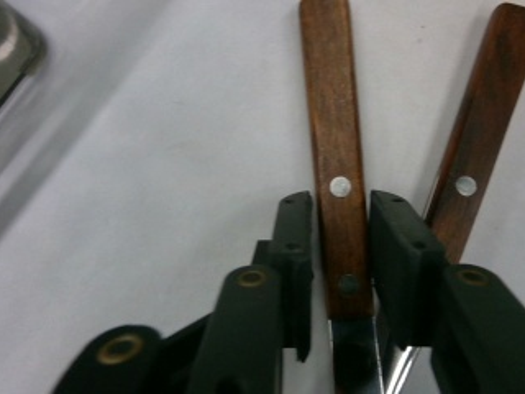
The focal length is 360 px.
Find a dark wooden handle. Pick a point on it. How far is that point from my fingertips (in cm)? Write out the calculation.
Where the fingertips would meet: at (341, 221), depth ≈ 11.4 cm
Dark wooden handle: at (515, 25), depth ≈ 11.1 cm
Ahead = object depth - fingertip depth = 11.1 - 11.4 = -0.3 cm
Right of the fingertips ≈ 5.5 cm
Down from the fingertips ≈ -6.1 cm
Total distance = √(ahead² + right² + down²) = √((-0.3)² + 5.5² + (-6.1)²) = 8.2 cm
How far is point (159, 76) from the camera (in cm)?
11.6
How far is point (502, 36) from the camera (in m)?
0.110
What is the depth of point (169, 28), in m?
0.119
